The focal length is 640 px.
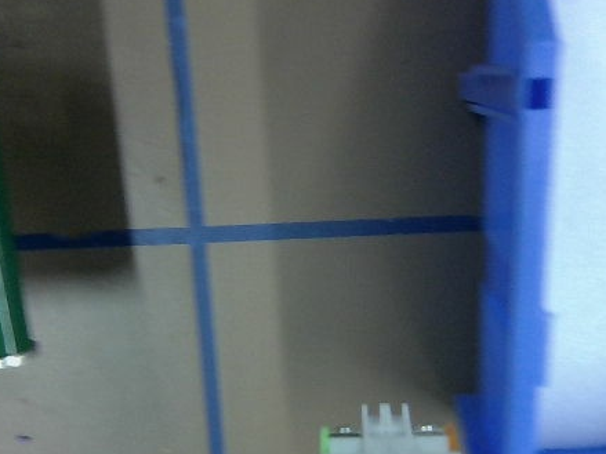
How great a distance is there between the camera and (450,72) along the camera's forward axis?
344 mm

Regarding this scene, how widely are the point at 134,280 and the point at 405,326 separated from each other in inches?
6.42

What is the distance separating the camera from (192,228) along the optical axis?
373mm

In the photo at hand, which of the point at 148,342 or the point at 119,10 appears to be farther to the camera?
the point at 148,342

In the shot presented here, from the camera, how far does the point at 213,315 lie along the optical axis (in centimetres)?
38.4

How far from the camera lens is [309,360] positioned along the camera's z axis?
387mm

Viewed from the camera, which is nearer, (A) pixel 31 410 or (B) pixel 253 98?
(B) pixel 253 98

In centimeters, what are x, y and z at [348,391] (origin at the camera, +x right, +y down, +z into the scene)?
(2.8, 10.2, 39.0)

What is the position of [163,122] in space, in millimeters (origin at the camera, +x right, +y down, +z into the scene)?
(-76, -57, 360)

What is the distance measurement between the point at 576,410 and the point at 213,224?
0.248 meters

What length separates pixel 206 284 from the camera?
0.380 m

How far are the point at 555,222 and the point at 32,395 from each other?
0.334m

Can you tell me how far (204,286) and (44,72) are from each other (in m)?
0.145

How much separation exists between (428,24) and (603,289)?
182mm

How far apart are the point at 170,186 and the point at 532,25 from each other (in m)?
0.214

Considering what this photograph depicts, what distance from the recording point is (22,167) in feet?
1.218

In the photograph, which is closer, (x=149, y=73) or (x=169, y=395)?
(x=149, y=73)

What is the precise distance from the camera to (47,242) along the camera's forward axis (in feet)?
1.247

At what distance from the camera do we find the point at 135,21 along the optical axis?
0.349 m

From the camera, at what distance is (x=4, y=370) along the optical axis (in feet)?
1.319

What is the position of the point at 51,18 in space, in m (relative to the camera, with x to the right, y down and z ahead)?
(-0.132, -0.110, 0.352)
